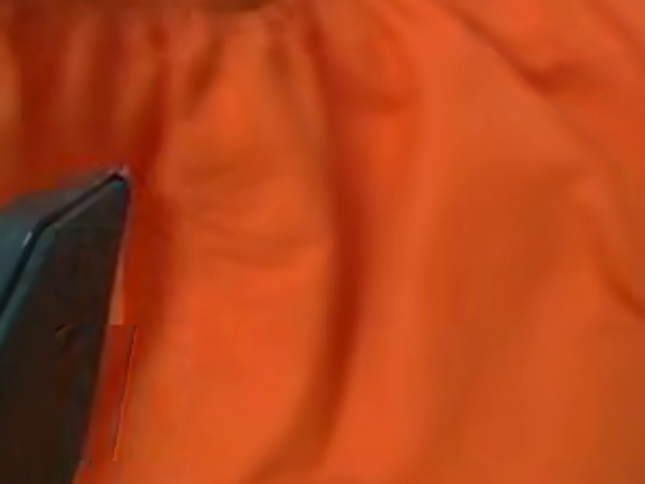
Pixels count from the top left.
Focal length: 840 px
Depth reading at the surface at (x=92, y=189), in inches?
3.6 in
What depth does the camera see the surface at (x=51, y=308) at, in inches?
3.0 in
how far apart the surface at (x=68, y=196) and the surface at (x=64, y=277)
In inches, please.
0.5 in
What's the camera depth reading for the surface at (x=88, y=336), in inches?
3.4 in
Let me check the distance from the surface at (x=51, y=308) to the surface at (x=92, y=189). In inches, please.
0.8 in
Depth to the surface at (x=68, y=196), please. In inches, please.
3.5 in
